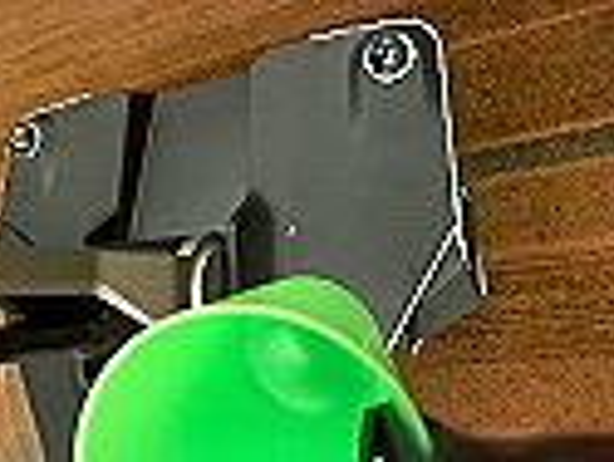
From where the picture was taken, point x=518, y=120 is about 673 mm away.
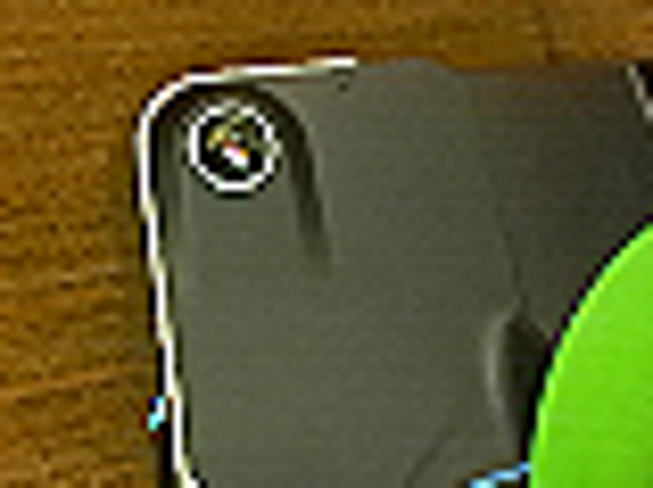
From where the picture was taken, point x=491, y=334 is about 467 mm away.
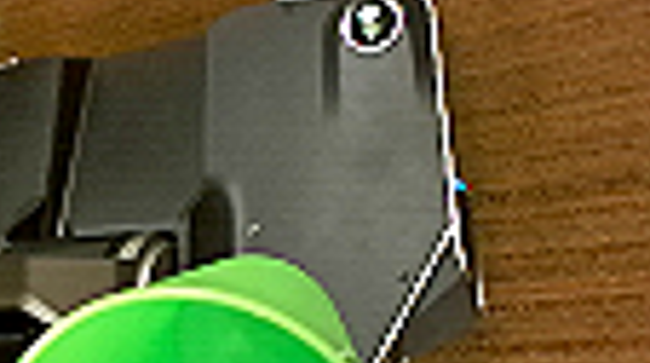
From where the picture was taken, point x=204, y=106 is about 558 mm away.
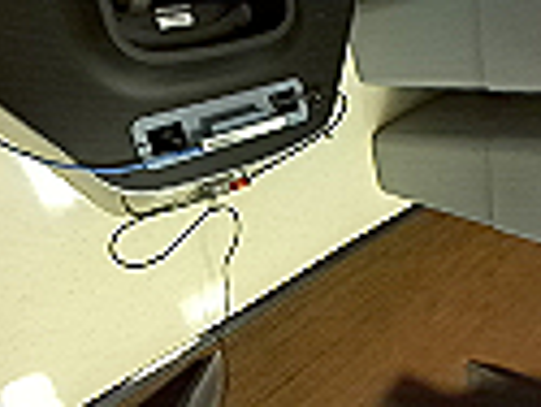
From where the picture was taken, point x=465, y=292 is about 1441 mm away.
